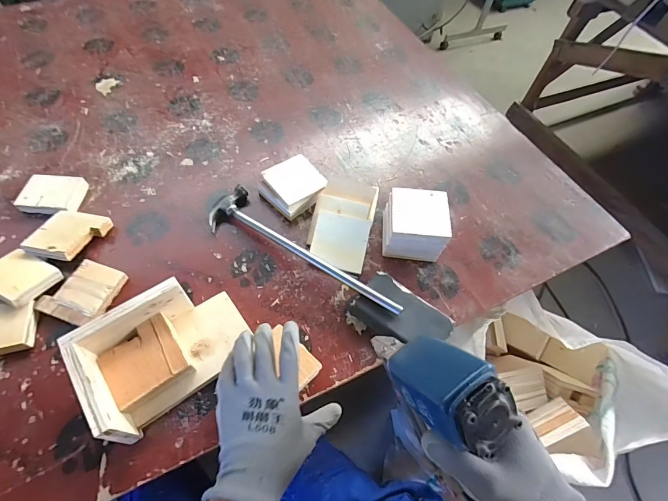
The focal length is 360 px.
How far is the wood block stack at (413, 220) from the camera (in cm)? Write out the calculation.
Edges: (418, 189), (418, 261)
Real span parallel to the image plane: about 12.1 cm
Apparent span = 261 - 189 = 72 px
Distance from the camera = focal length * real span / apparent span = 360 * 12.1 / 72 = 60.5 cm
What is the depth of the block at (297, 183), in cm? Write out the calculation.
Edges: (270, 167), (310, 207)
Real span parallel to the image plane: about 10.4 cm
Apparent span = sqrt((310 - 270)^2 + (207 - 167)^2) = 57 px
Distance from the camera = focal length * real span / apparent span = 360 * 10.4 / 57 = 65.7 cm
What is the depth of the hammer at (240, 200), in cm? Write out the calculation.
Edges: (234, 188), (400, 314)
Real span parallel to the image plane: about 33.4 cm
Apparent span = sqrt((400 - 234)^2 + (314 - 188)^2) = 208 px
Distance from the camera = focal length * real span / apparent span = 360 * 33.4 / 208 = 57.8 cm
